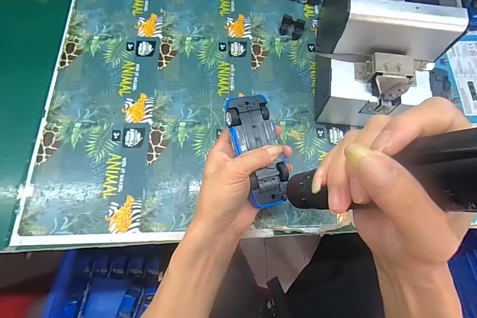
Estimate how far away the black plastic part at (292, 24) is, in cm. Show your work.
Edges: (280, 23), (303, 31)
Actual span ~ 3.9 cm
Span in the image = sqrt((303 - 280)**2 + (31 - 23)**2) = 24 px
Focal length ~ 260 px
Depth = focal length * actual span / span in the image = 260 * 3.9 / 24 = 42.2 cm
